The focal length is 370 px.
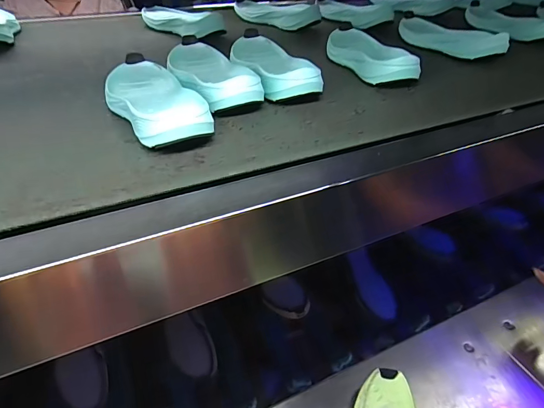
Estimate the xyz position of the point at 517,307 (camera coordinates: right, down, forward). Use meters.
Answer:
(0.474, 0.199, 0.708)

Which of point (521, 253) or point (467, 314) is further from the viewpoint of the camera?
point (521, 253)

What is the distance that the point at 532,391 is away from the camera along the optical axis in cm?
61.1

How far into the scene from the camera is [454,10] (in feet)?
3.036

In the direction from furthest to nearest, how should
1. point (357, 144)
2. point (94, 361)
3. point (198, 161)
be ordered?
point (94, 361) > point (357, 144) > point (198, 161)

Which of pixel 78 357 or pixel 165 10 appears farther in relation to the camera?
pixel 165 10

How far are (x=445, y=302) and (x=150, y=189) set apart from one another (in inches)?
29.49

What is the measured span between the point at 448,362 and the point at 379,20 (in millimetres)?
677

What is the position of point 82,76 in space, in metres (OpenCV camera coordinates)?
(-0.275, -0.185, 0.534)

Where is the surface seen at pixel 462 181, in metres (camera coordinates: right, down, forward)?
(0.411, -0.049, 0.792)

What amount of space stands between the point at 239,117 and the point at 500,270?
0.736m

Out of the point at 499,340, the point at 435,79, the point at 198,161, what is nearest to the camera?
the point at 198,161

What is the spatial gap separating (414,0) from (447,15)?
90 mm

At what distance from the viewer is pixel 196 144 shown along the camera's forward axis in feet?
1.256

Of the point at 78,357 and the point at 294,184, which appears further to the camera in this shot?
the point at 78,357

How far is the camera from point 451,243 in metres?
0.838

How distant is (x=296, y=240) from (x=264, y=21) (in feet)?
1.616

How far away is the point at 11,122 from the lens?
0.417 m

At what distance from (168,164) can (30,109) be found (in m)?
0.235

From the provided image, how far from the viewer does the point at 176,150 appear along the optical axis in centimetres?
37.1

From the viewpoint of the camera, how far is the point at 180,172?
338 millimetres

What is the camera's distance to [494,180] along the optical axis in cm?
97.7

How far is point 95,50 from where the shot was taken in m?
0.629
